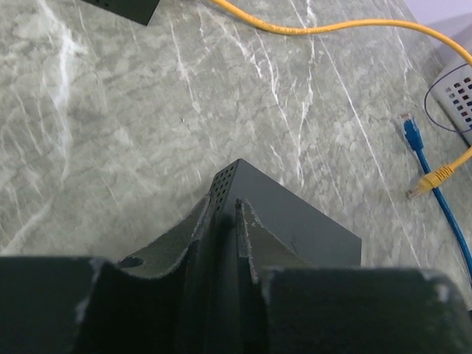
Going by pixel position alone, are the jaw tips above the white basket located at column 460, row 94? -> No
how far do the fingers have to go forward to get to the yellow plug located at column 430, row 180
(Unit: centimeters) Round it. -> 10
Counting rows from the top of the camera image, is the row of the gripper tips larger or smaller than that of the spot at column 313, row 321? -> Smaller
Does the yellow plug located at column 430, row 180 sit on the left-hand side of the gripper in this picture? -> No
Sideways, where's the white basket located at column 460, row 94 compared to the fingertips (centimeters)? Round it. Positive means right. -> +31
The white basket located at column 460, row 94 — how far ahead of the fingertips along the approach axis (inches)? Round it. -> 11
